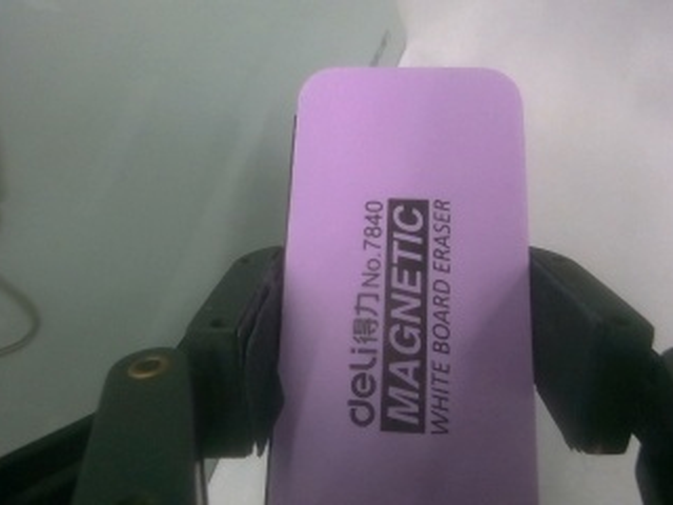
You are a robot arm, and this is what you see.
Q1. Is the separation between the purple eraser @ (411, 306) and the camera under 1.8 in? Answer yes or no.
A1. No.

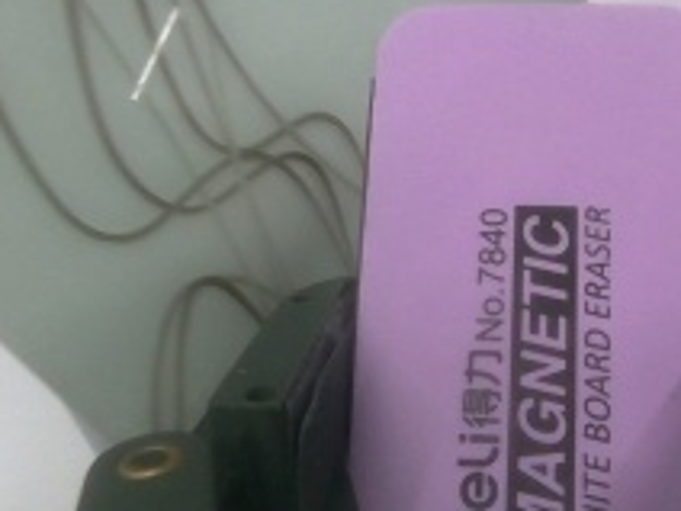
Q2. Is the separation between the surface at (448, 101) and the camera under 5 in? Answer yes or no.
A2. Yes.

